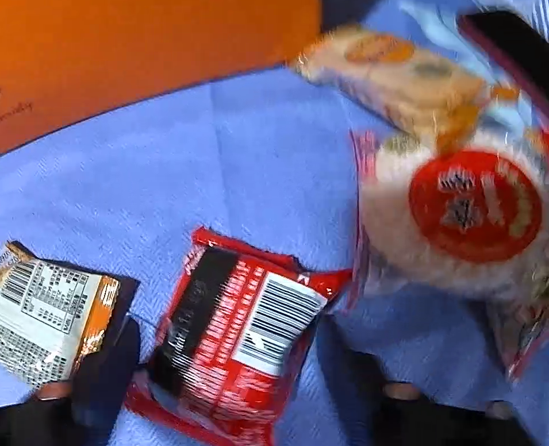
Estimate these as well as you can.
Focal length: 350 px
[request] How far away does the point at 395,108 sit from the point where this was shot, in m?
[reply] About 0.130 meters.
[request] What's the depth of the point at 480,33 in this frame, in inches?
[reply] About 7.1 inches.
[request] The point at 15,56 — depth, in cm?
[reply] About 11.8 centimeters.
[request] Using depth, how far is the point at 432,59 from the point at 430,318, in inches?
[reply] About 4.1 inches.
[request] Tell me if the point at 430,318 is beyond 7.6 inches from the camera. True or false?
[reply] False.
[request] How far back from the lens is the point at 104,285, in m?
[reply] About 0.128 meters.
